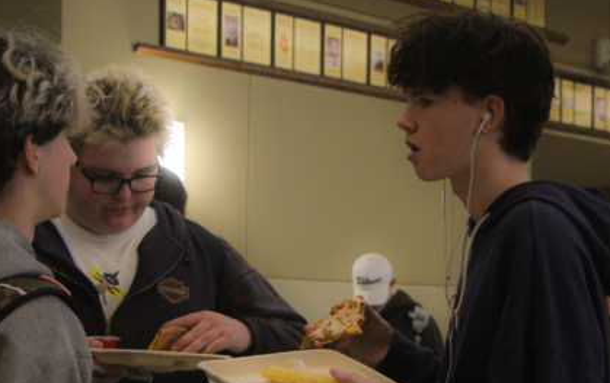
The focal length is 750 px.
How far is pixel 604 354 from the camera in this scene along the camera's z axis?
1487 mm

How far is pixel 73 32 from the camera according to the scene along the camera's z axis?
3.75m

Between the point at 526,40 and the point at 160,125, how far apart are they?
1.07m

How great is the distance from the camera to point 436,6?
18.2 ft

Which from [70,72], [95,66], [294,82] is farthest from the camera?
[294,82]

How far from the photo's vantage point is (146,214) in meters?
2.32

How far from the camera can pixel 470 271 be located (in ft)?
5.60

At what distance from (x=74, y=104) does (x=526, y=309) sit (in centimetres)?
95

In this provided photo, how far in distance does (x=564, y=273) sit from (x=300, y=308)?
3.30 m

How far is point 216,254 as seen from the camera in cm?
233

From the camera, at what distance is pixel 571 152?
6.94 metres

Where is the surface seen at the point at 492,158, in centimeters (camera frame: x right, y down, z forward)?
(42, -7, 170)

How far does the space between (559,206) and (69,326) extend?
0.96m

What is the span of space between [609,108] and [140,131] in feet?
18.0

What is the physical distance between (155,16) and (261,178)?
1135 millimetres

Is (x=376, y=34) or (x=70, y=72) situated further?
(x=376, y=34)

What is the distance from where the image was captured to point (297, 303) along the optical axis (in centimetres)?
465

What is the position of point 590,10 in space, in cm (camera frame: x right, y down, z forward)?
(241, -153, 654)

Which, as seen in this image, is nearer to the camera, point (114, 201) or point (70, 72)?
point (70, 72)

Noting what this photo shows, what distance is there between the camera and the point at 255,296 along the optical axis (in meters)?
2.29

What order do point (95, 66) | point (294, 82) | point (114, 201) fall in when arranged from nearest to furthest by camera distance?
point (114, 201) → point (95, 66) → point (294, 82)

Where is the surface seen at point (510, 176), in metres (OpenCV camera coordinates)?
(0.45, -0.03, 1.70)

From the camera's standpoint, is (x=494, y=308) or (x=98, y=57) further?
(x=98, y=57)
